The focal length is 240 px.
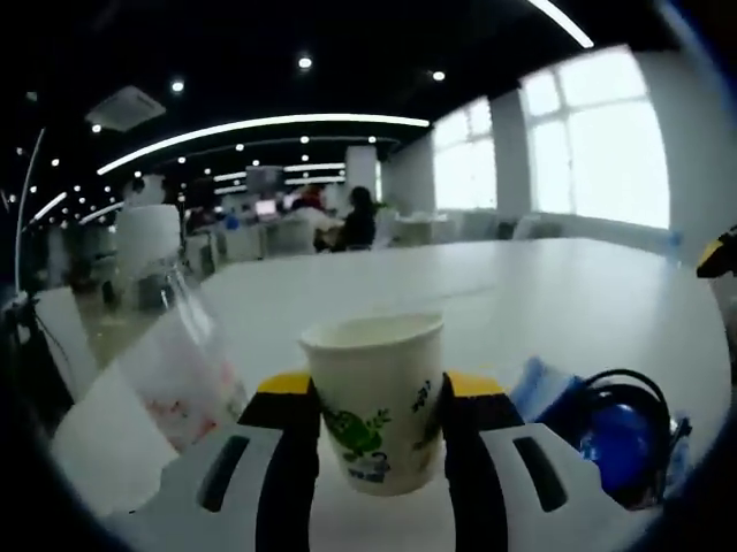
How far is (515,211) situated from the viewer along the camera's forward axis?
2707mm

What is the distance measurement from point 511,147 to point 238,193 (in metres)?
5.10

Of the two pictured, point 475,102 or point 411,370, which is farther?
point 475,102

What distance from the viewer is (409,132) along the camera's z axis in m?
5.02

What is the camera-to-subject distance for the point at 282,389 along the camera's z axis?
0.08m

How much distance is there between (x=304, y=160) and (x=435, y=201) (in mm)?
3089

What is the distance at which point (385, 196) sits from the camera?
6209mm

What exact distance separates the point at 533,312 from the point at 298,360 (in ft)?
1.21

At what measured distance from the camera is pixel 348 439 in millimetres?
78

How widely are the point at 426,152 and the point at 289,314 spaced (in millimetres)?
4999

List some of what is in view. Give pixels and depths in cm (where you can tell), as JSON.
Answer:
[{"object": "upright white paper cup", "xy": [374, 399], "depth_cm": 7.4}, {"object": "tilted clear bottle", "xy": [173, 351]}]

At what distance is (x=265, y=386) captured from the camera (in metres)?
0.09

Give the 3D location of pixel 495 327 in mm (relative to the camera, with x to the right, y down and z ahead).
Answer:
(169, 82, 317)

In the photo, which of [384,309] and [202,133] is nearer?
[384,309]

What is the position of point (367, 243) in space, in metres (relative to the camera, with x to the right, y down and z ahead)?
(-0.104, -0.275, 2.457)

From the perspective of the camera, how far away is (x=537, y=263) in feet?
2.24

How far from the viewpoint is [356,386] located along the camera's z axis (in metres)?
0.07

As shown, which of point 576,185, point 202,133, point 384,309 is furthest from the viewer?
point 202,133
